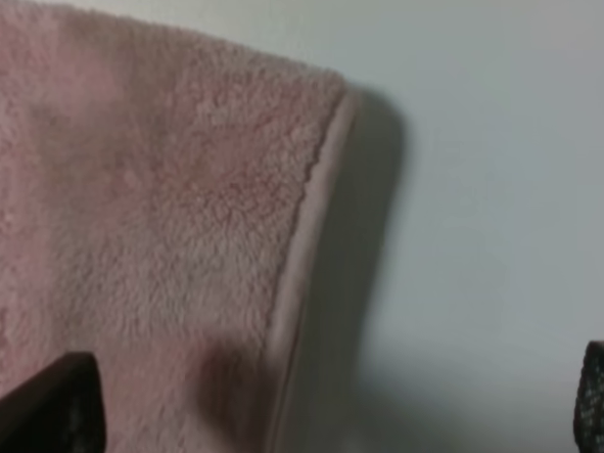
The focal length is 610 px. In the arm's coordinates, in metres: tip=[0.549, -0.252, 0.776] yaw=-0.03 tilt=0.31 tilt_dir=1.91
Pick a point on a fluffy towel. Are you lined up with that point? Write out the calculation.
Fluffy towel: pixel (165, 157)
Where the gripper would land: (349, 333)
Offset right in the image ~ -0.042 m
Offset up in the image ~ 0.047 m
Image right, in the arm's axes = (cos(yaw), sin(yaw)) = (cos(-0.03), sin(-0.03)) = (1.000, -0.030)
Image up, in the arm's axes = (-sin(yaw), cos(yaw)) = (0.030, 1.000)
Move = offset right * image right + offset up * image up = -0.042 * (1.000, -0.030) + 0.047 * (0.030, 1.000) = (-0.041, 0.048) m
Goal = tip + move = (0.549, -0.252) + (-0.041, 0.048) = (0.508, -0.204) m
Length of the move = sqrt((-0.041)**2 + 0.048**2) = 0.063 m
Lined up (within 0.02 m)? 0.063 >= 0.02, so no
